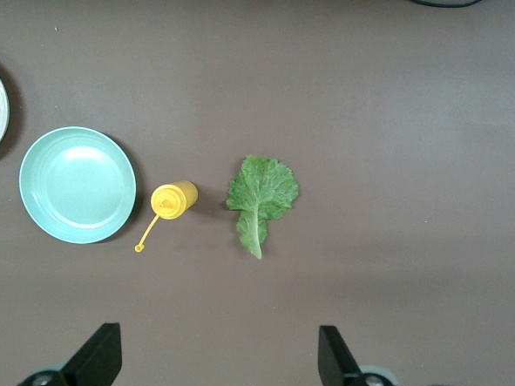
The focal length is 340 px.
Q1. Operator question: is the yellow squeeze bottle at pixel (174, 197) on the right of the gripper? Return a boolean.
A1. false

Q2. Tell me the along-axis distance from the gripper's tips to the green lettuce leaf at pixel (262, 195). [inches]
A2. Estimated 16.5 in.

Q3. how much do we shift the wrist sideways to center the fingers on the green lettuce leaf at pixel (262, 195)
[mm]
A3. Probably 44 mm right.

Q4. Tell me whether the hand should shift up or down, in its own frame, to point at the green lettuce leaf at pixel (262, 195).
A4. Go up.

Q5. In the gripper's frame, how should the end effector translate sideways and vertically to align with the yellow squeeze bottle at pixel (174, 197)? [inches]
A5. You'd move 3.1 in left and 1.7 in up.

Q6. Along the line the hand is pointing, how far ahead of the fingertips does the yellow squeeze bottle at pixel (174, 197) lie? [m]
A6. Estimated 0.289 m.

